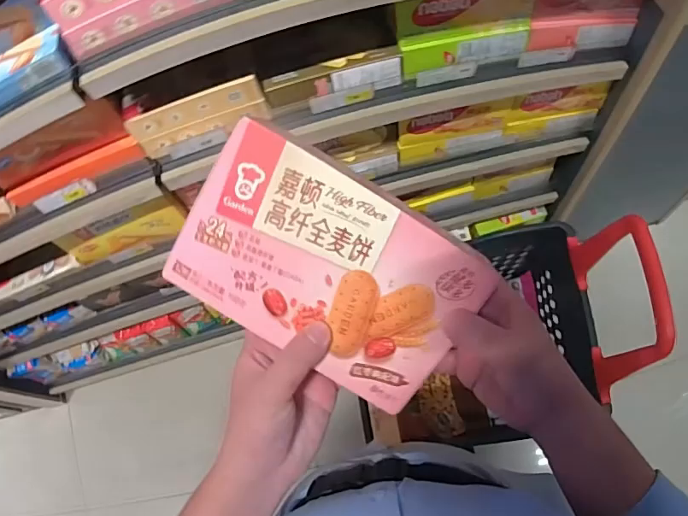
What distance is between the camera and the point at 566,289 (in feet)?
3.124

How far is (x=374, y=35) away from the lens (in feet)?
2.528

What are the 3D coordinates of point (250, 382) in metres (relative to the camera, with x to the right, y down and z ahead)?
(-0.065, 0.086, 0.352)

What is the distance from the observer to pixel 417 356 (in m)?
0.349

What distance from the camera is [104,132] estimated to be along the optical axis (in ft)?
2.284

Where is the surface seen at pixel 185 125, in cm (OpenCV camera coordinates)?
(-22.8, -19.7, 72.0)

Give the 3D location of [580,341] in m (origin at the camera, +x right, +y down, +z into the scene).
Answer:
(0.440, 0.147, 0.894)

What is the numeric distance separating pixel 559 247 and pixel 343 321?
2.411 ft

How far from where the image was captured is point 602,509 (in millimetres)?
319

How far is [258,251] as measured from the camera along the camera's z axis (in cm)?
34.3

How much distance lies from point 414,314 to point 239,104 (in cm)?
48.9

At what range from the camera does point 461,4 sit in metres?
0.646

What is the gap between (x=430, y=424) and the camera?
3.519 ft

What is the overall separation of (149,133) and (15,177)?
0.253 m

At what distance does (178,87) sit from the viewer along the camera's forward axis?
68.2 cm
